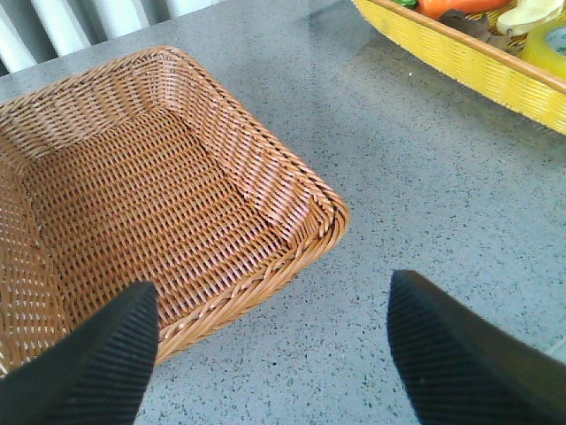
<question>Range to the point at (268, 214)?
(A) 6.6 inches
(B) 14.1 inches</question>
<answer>B</answer>
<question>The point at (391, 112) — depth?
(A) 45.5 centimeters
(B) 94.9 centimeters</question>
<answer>A</answer>
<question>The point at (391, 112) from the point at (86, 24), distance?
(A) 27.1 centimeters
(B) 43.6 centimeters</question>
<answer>B</answer>
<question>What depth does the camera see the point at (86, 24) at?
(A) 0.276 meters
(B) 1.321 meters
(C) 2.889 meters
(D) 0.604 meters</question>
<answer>D</answer>
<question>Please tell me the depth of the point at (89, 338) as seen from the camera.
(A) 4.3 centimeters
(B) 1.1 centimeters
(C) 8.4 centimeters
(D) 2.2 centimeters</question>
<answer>C</answer>
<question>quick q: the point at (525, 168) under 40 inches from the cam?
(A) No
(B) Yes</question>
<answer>B</answer>
